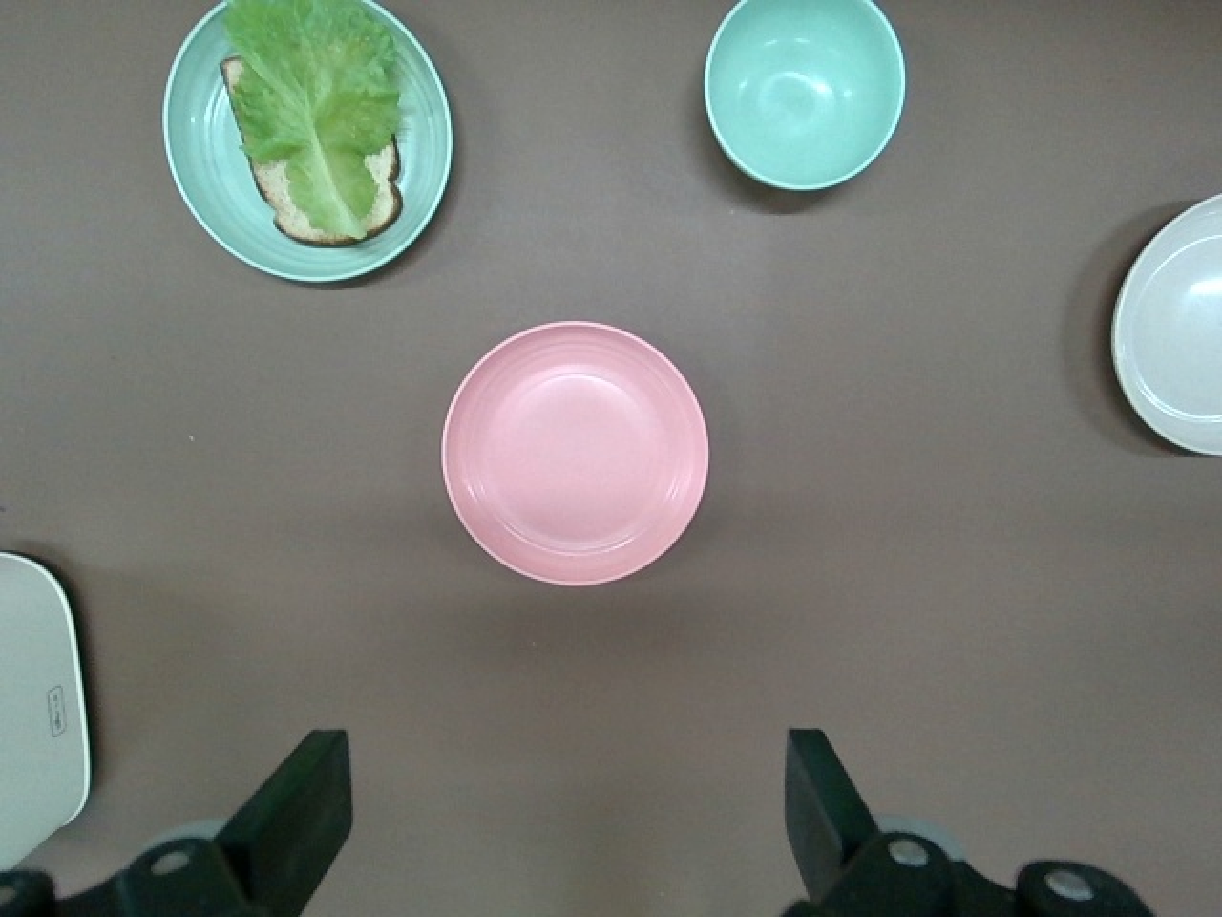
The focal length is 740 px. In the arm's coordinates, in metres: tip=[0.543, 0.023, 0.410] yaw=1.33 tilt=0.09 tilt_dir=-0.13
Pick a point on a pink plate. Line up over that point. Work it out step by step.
Pink plate: at (575, 444)
Going straight down, the gripper lands at: (597, 450)
Offset right in the picture ≈ -0.017 m
Offset up in the picture ≈ 0.005 m
Picture right, in the arm's axes = (cos(yaw), sin(yaw)) = (cos(1.33), sin(1.33)) = (0.238, 0.971)
Picture up, in the arm's axes = (-sin(yaw), cos(yaw)) = (-0.971, 0.238)
Move = offset right * picture right + offset up * picture up = -0.017 * (0.238, 0.971) + 0.005 * (-0.971, 0.238) = (-0.009, -0.015) m
Target = tip + move = (0.543, 0.023) + (-0.009, -0.015) = (0.534, 0.008) m
Distance to move = sqrt((-0.009)^2 + (-0.015)^2) = 0.017 m
Lined up to begin with (within 0.02 m)? 0.017 < 0.02, so yes
